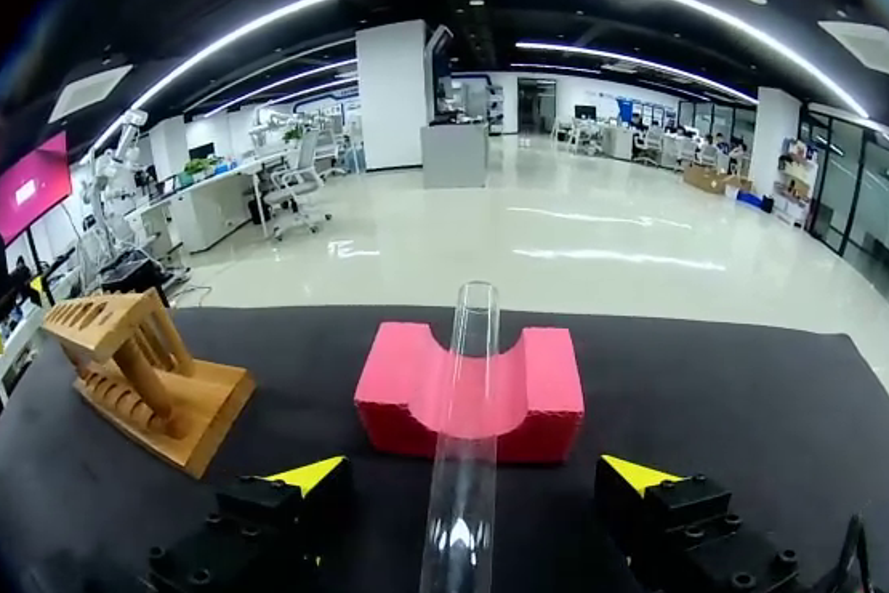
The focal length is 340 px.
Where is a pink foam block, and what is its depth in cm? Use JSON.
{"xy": [534, 417], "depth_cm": 11.1}
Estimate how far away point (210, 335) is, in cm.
19.5
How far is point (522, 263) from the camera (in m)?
2.057
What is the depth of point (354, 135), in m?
4.166
